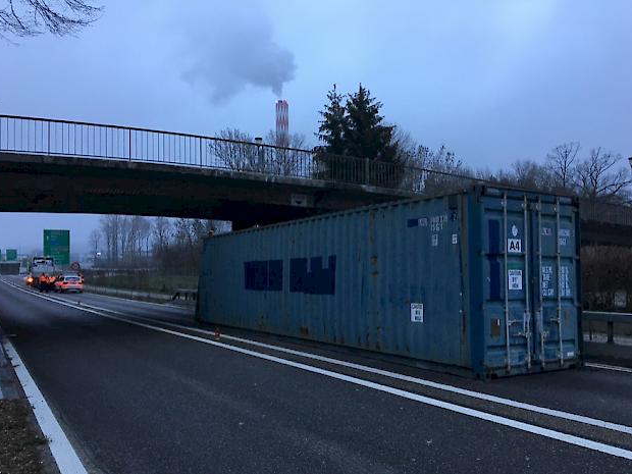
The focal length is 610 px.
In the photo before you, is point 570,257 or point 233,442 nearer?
point 233,442

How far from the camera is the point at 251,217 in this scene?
1019 inches

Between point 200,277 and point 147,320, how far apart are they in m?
3.29

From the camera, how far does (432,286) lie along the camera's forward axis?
10.5m

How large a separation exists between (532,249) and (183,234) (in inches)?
2555

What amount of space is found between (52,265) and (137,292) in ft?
64.8

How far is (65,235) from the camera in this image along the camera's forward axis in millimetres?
66922

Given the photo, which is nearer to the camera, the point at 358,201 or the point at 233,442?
the point at 233,442

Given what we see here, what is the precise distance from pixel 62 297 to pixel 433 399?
1753 inches

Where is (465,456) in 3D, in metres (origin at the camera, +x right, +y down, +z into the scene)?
(1.40, 2.05, 5.69)

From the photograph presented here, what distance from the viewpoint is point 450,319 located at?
33.3ft

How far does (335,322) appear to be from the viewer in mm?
13265

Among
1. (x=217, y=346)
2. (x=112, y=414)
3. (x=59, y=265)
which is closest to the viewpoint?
(x=112, y=414)

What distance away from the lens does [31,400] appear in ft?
28.6

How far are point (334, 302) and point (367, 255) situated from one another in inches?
61.8

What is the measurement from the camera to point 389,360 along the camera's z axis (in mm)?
11576

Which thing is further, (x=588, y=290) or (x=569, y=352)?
(x=588, y=290)

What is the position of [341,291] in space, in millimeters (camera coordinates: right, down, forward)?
(559, 1162, 13085)

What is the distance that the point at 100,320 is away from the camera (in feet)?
77.3

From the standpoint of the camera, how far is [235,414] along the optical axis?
7560mm

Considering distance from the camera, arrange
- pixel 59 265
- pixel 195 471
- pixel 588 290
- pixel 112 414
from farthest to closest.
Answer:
1. pixel 59 265
2. pixel 588 290
3. pixel 112 414
4. pixel 195 471

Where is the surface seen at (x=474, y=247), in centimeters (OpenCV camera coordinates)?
(255, 16, 978)

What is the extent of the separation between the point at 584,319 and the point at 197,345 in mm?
8787
